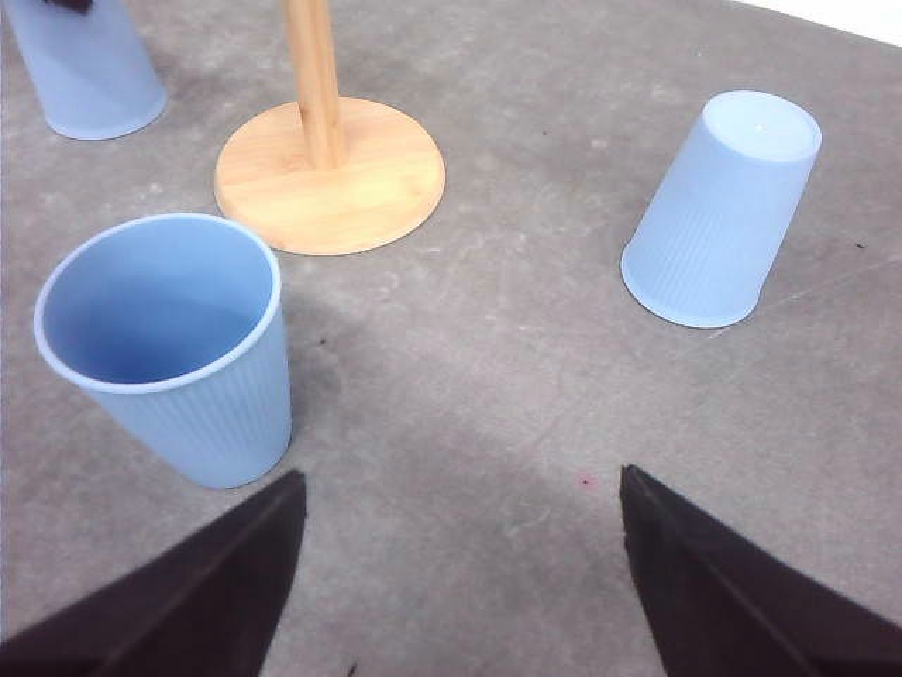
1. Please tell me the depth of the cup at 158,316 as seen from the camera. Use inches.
11 inches.
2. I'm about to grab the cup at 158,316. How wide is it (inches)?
4 inches.
